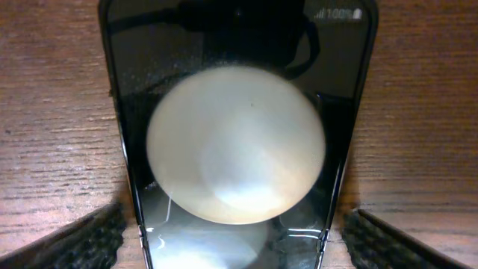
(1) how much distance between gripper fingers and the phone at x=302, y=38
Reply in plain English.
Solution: My estimate: 6.9 centimetres.
